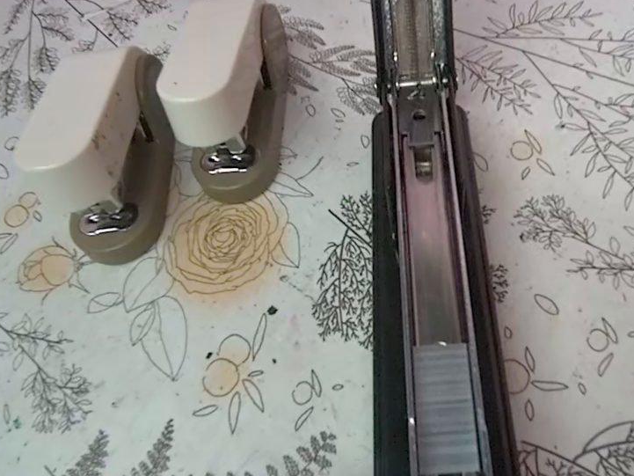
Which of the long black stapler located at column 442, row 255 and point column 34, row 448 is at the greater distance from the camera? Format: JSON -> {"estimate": "point column 34, row 448"}
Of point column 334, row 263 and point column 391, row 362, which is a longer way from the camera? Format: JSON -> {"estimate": "point column 334, row 263"}
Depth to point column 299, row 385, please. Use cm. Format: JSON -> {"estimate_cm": 16.6}
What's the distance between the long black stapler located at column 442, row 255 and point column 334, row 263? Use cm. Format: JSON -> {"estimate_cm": 4.6}
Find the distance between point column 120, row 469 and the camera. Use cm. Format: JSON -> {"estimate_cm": 16.6}
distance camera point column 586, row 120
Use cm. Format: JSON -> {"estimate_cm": 18.8}
